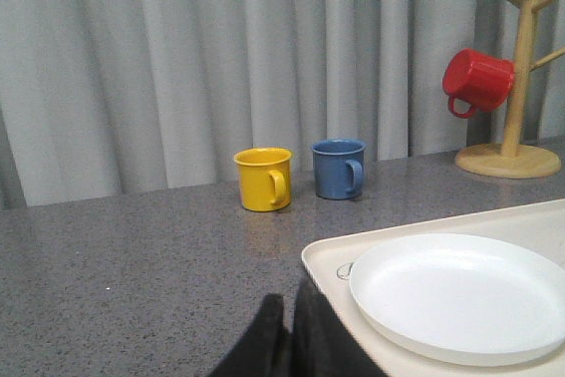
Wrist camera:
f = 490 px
**Question:** If I push the red mug from its left side, will it move away from the centre or toward the centre of the photo?
**Answer:** away from the centre

**Question:** After rotating the image 180 degrees, would the red mug be shown higher than the wooden mug tree?
**Answer:** no

